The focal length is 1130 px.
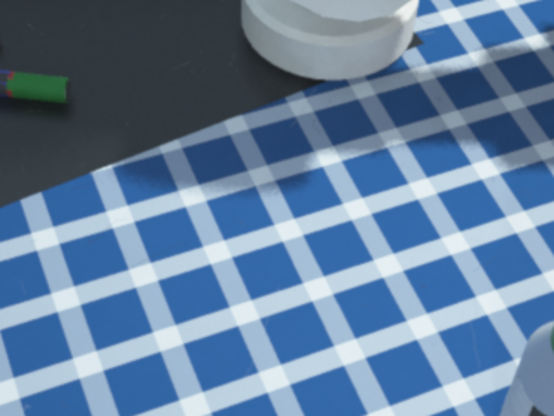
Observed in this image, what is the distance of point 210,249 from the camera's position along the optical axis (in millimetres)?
587

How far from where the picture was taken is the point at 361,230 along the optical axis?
0.597 metres

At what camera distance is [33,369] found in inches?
21.38

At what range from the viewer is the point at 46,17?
690 mm

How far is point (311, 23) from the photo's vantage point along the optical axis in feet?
2.110

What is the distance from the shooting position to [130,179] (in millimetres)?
615

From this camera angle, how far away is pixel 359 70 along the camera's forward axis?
65.7 centimetres
